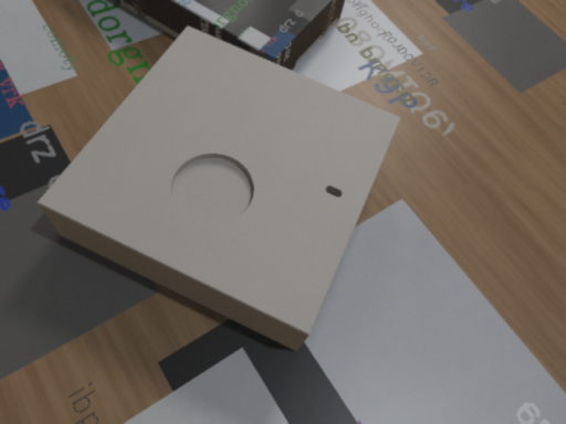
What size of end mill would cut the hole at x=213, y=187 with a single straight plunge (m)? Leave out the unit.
0.04
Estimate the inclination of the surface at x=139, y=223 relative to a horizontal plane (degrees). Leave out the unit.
0
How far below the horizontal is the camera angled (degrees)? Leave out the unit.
62
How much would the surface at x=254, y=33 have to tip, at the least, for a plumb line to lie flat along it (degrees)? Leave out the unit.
90
